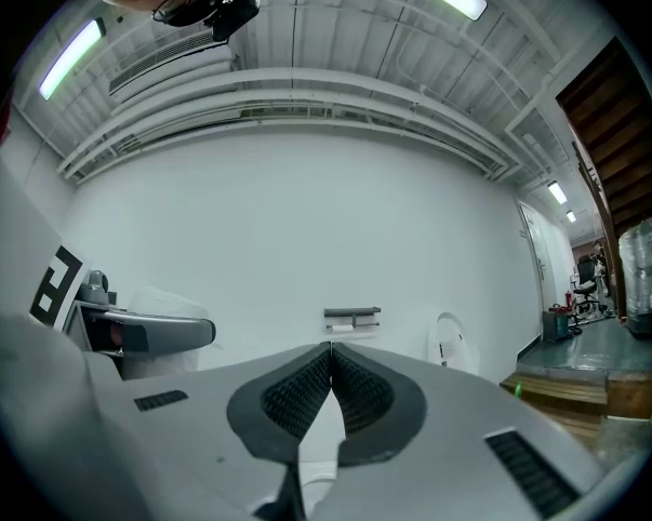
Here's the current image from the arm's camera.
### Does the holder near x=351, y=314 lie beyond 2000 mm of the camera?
no

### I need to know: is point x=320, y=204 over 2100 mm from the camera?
no

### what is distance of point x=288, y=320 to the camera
849 mm

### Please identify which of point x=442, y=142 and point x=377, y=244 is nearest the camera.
point x=377, y=244

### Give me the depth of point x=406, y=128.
1248 mm

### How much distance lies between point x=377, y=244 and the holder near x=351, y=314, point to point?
482 mm

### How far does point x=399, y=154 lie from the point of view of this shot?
1325 mm

